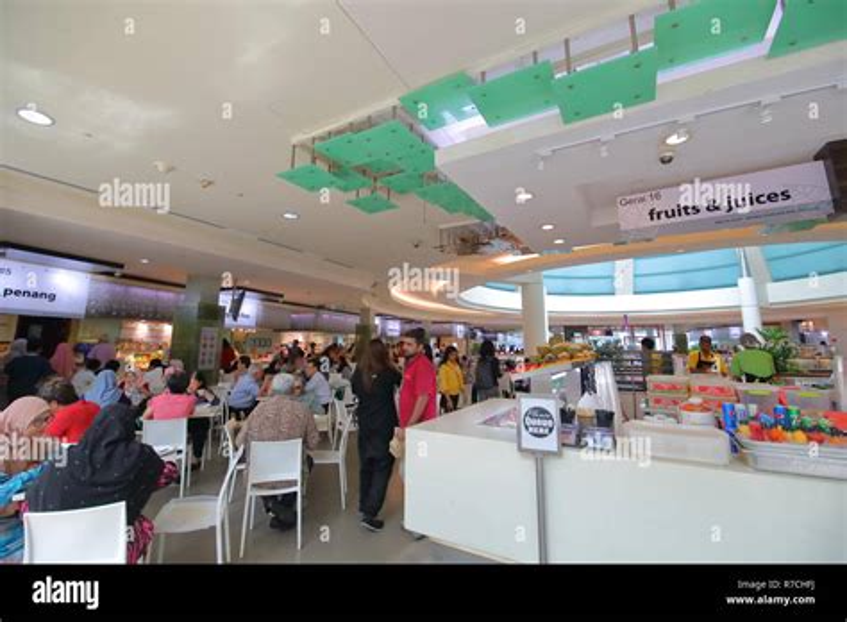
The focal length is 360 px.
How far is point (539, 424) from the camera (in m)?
1.77
